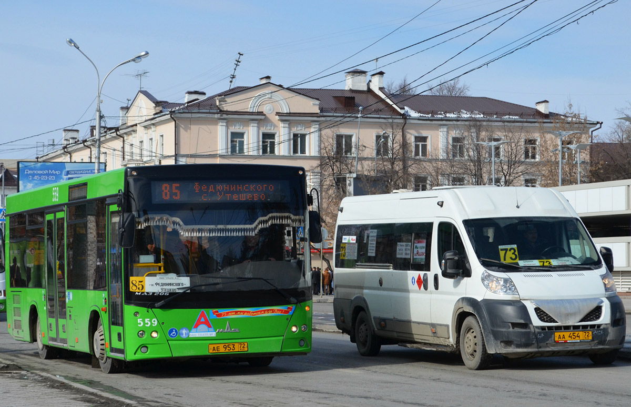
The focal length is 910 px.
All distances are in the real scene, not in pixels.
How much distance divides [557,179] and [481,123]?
7969 millimetres

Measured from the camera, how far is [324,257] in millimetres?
61156

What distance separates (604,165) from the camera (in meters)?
63.8

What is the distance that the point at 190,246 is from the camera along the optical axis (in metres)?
11.7

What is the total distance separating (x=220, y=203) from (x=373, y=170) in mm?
49607

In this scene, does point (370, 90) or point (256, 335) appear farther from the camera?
point (370, 90)

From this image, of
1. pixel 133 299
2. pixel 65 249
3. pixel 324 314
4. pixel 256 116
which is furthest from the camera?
pixel 256 116

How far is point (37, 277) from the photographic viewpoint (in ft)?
51.5

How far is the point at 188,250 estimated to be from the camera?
11719 millimetres

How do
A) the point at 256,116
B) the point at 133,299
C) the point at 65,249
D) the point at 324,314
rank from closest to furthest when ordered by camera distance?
the point at 133,299 < the point at 65,249 < the point at 324,314 < the point at 256,116

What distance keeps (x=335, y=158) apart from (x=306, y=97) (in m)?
4.75

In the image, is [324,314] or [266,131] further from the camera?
[266,131]

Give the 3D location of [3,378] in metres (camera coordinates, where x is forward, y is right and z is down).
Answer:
(12.16, -4.17, 2.35)

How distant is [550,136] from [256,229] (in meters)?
55.2

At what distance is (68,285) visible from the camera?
46.3 feet

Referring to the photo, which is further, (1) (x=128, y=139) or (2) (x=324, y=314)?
(1) (x=128, y=139)

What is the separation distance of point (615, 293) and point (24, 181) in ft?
116

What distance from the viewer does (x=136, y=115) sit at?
2618 inches

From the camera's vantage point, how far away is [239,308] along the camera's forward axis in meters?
11.9

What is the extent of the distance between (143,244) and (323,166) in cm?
5026

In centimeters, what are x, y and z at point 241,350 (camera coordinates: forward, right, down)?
(1195, -98, 194)

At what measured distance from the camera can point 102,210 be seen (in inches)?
505

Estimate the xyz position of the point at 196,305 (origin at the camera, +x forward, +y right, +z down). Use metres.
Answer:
(11.75, -1.54, 1.32)
